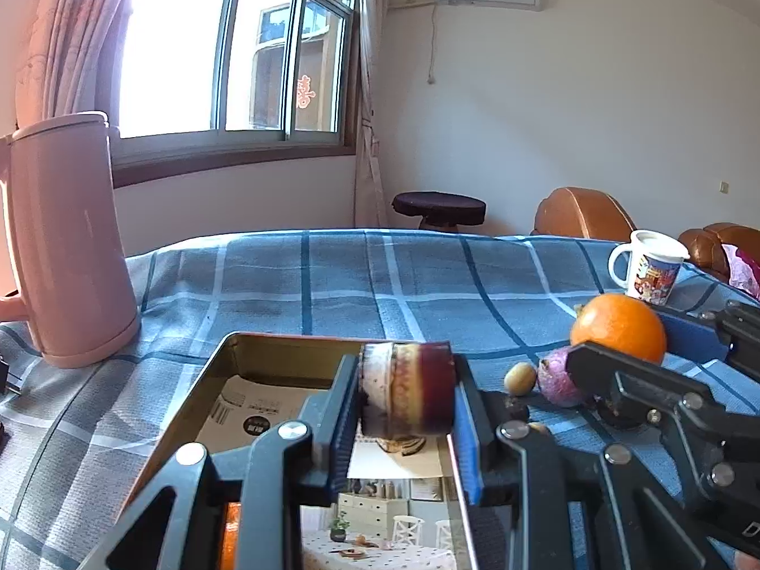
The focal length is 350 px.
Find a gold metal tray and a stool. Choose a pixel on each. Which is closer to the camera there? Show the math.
Gold metal tray: at (211, 388), depth ≈ 19.5 cm
Stool: at (440, 207), depth ≈ 205.3 cm
Comparison: 19.5 < 205.3
Closer to the camera: gold metal tray
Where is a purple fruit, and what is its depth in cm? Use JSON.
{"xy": [558, 385], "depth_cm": 22.4}
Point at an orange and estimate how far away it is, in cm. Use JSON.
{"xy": [620, 326], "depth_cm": 10.2}
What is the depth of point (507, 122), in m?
2.248
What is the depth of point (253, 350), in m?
0.236
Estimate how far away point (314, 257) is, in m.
0.400
